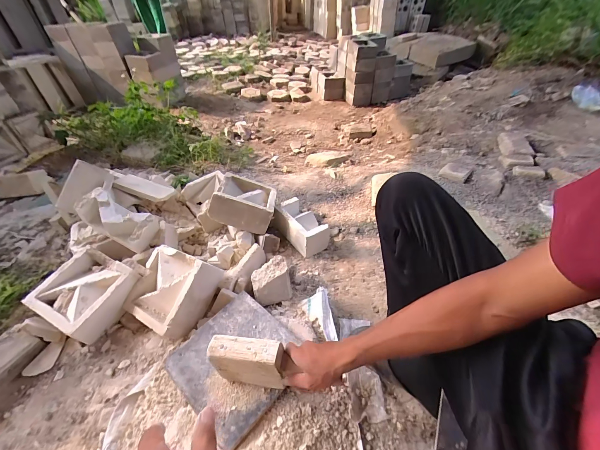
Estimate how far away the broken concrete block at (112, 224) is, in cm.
84.2
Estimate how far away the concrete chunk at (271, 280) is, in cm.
79.3
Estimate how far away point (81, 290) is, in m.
0.718
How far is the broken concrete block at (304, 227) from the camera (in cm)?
97.7
